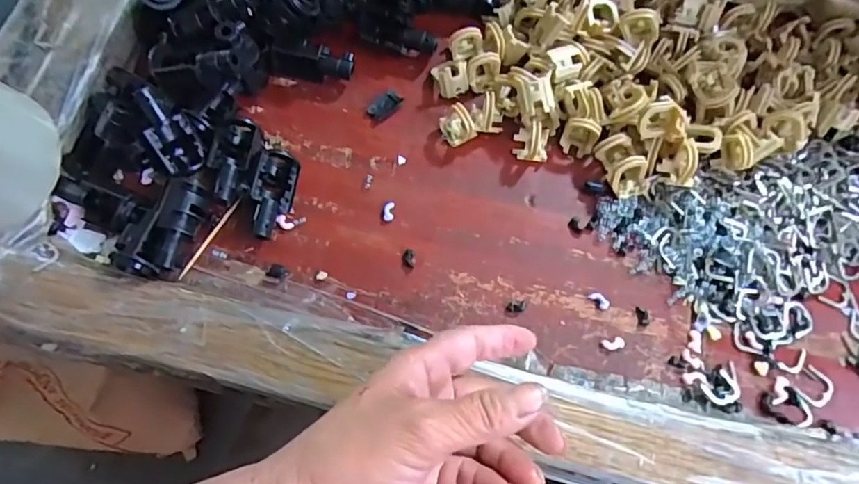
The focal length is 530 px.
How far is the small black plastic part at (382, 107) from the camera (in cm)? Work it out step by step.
Edge pixels: (395, 92), (372, 118)
Real size ≈ 2.4 cm
Size in pixels = √((395 − 372)² + (118 − 92)²) = 35 px
Distance from the camera = focal length × real size ÷ size in pixels = 530 × 2.4 ÷ 35 = 36.3 cm
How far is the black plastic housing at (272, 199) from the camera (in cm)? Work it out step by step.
Edge pixels: (282, 150), (261, 238)
Real size ≈ 5.4 cm
Size in pixels = √((282 − 261)² + (238 − 150)²) = 90 px
Distance from the camera = focal length × real size ÷ size in pixels = 530 × 5.4 ÷ 90 = 31.8 cm
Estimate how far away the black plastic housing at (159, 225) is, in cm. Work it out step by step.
Edge pixels: (191, 176), (139, 276)
Real size ≈ 6.4 cm
Size in pixels = √((191 − 139)² + (276 − 176)²) = 113 px
Distance from the camera = focal length × real size ÷ size in pixels = 530 × 6.4 ÷ 113 = 30.0 cm
